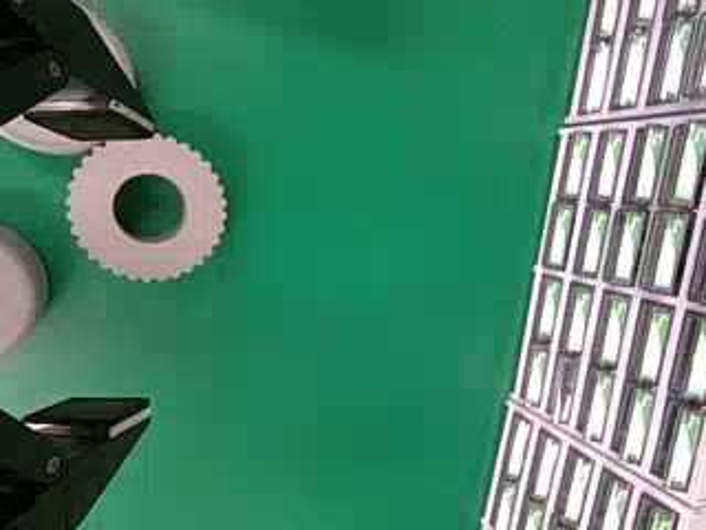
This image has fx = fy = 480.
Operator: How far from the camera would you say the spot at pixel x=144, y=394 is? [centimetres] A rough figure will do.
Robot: Roughly 41cm from the viewpoint.
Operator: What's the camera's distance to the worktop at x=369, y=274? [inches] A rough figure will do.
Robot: The camera is 19in from the worktop at x=369, y=274.
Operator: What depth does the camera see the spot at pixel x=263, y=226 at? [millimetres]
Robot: Around 426mm.
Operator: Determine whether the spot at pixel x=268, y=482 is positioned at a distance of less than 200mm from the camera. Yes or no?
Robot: No
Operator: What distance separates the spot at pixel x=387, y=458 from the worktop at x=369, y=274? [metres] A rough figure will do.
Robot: About 0.21m.
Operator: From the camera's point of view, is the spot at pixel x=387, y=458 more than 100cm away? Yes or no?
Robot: No
